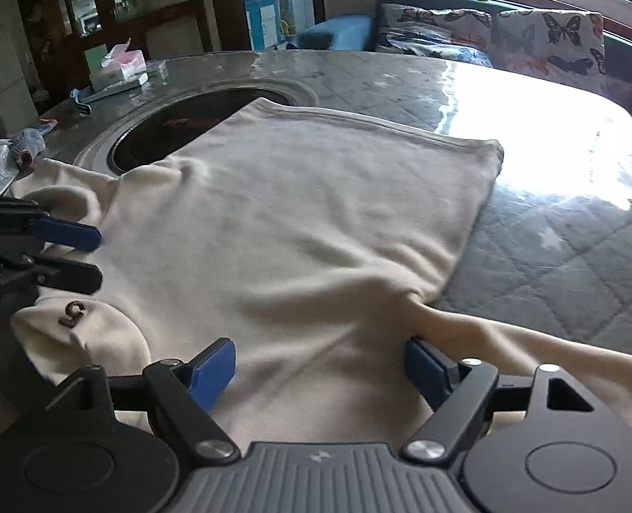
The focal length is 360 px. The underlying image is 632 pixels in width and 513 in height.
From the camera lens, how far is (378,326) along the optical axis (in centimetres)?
17.3

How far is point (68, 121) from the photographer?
1.664ft

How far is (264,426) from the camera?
14.5 cm

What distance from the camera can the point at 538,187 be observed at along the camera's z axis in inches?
9.96

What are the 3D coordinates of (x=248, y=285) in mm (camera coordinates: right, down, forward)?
(-38, 17, 200)

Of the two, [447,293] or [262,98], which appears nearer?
[447,293]

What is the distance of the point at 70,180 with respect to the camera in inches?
12.74

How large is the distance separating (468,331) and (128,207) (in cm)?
25.6

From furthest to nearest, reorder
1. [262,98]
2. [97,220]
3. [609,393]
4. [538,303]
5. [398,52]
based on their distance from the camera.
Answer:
1. [398,52]
2. [262,98]
3. [97,220]
4. [538,303]
5. [609,393]

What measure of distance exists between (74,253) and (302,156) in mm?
201

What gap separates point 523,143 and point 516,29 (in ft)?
5.38

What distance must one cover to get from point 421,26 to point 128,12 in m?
2.15

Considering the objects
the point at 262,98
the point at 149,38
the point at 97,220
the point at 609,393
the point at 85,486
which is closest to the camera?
the point at 85,486

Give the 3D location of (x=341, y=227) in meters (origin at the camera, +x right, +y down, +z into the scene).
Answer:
(0.016, -0.018, 0.225)

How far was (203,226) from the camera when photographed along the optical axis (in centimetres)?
24.2

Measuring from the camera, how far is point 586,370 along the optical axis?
125 mm

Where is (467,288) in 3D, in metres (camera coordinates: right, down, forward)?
(0.087, 0.018, 0.193)

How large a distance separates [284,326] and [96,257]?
0.15 meters

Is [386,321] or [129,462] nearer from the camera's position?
[129,462]

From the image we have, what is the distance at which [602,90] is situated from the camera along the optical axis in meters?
1.23

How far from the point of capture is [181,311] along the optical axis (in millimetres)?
190

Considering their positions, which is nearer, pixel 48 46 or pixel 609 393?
pixel 609 393

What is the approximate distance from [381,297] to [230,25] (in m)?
2.77
